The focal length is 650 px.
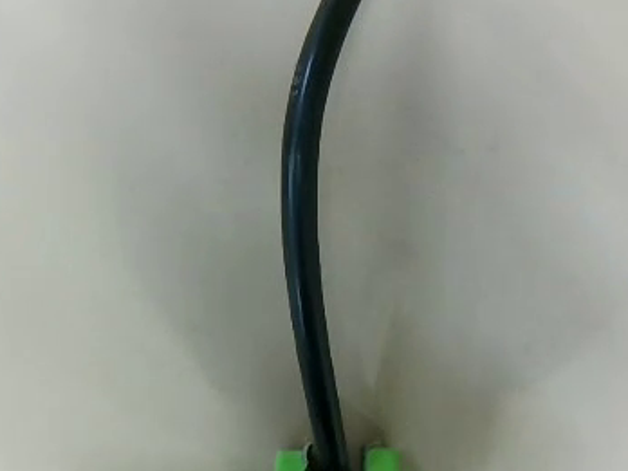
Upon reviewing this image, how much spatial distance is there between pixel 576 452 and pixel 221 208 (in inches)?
4.03

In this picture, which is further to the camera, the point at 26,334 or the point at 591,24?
the point at 26,334

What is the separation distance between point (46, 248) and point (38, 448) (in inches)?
2.11

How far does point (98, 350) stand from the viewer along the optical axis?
14.7 cm

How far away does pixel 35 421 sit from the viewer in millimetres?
152

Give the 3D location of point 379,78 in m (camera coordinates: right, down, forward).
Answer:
(0.014, -0.033, 0.133)

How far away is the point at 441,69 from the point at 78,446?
4.90 inches

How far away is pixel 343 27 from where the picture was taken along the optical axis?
127 mm

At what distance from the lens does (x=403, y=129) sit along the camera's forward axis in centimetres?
13.5

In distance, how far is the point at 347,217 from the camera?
0.139 meters

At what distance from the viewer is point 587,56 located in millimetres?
129

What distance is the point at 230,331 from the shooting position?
14.5 cm

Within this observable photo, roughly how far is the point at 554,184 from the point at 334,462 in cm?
7.6

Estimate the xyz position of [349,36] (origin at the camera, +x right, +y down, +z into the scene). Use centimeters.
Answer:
(0.7, -4.1, 13.2)

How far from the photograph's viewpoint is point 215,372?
0.146m

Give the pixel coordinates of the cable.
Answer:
(304,228)
